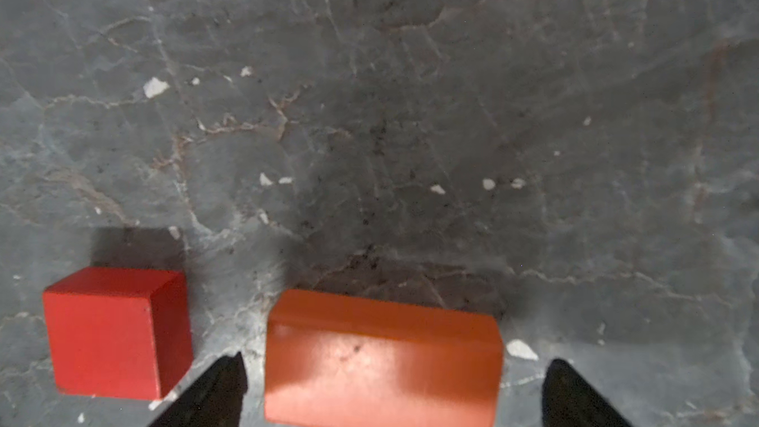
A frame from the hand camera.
Would a robot be mistaken if it reported that the red cube near [118, 321] appears right of the orange block near [387, 371] in the camera image?
yes
Is it accurate to tell a viewer of this photo that the red cube near [118, 321] sits on the right side of the orange block near [387, 371]?
no
